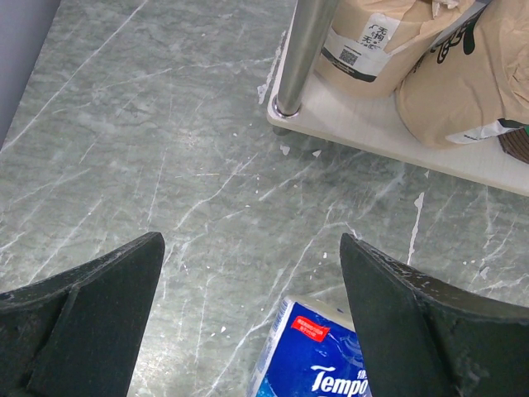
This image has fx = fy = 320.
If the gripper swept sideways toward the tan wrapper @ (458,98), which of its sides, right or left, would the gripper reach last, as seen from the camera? right
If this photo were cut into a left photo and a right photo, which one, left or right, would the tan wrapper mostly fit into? right
